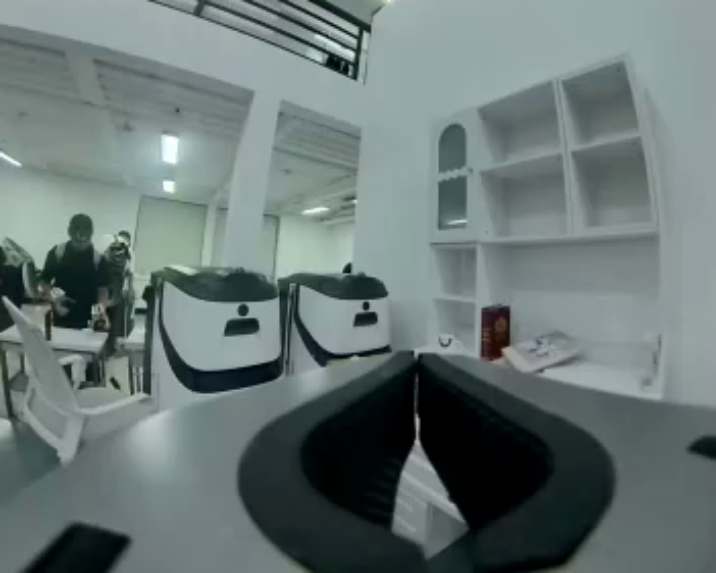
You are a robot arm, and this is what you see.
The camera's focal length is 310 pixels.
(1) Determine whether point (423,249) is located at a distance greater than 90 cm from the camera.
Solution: Yes.
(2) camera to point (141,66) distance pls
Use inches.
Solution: 68.3 in.
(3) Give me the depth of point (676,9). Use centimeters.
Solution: 50.7 cm.
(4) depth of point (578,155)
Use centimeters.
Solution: 90.6 cm.
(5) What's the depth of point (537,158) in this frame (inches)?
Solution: 40.0 in.
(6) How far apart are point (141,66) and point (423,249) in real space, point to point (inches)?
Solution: 98.0 in.
